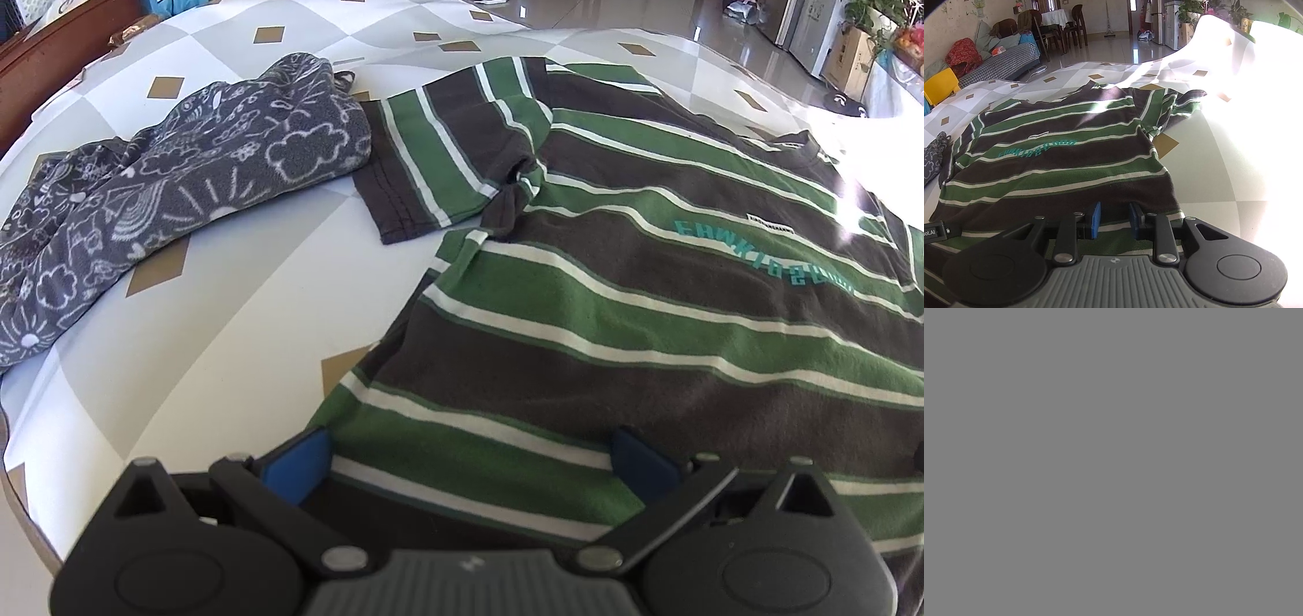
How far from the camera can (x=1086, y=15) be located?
10.413 ft

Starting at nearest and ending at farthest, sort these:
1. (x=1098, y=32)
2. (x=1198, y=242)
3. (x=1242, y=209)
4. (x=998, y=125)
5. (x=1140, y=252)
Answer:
1. (x=1198, y=242)
2. (x=1140, y=252)
3. (x=1242, y=209)
4. (x=998, y=125)
5. (x=1098, y=32)

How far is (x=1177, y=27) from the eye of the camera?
1612 millimetres

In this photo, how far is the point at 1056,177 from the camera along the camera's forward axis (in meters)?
0.200

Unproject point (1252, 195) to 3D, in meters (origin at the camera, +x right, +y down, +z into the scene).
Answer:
(0.163, 0.037, 0.161)

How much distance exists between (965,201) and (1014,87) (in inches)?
31.59

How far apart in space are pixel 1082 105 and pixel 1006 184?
201 millimetres

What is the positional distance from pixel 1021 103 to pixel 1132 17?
4749mm

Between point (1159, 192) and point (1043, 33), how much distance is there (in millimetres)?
2565

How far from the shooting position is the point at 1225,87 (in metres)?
0.369

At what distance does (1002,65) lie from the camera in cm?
117.7

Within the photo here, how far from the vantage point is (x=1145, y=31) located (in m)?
2.651

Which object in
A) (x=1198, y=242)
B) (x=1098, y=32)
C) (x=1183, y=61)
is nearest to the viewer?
(x=1198, y=242)

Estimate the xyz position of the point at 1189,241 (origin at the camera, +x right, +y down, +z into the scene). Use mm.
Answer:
(36, 36, 73)

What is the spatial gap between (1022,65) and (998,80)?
0.998 m

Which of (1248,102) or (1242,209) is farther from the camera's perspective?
(1248,102)

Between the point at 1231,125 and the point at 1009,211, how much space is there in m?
0.354

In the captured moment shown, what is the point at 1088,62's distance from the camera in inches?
26.80

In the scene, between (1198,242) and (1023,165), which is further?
(1023,165)

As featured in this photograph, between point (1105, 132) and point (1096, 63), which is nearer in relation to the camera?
point (1105, 132)

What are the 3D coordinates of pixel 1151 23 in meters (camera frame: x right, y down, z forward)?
(0.695, -2.635, 2.470)

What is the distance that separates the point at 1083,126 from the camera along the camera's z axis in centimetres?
27.2

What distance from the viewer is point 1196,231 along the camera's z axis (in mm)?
73
